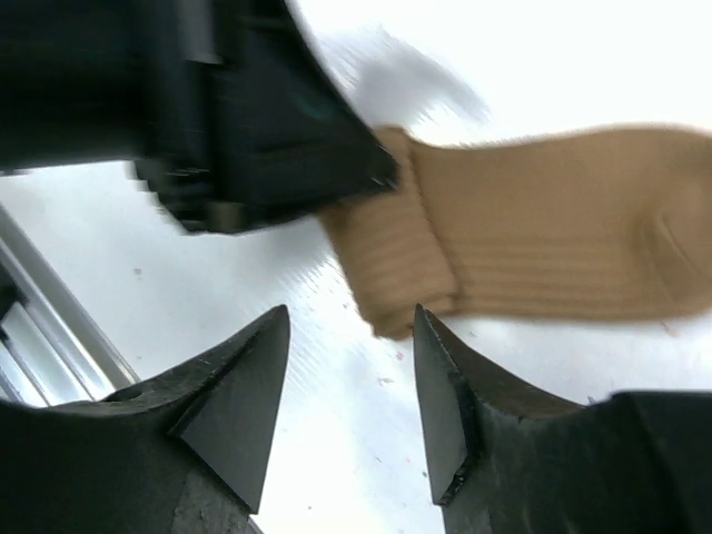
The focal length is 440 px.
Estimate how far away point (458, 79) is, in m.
0.211
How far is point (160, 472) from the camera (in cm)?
6.0
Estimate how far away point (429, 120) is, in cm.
21.4
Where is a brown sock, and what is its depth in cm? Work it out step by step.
Pixel: (584, 227)
Edges: (516, 144), (517, 315)
Span in pixels = sqrt((517 - 516)**2 + (315 - 144)**2) = 171 px
Real span ~ 7.9 cm
Depth = focal length * real span / span in pixels = 440 * 7.9 / 171 = 20.3 cm
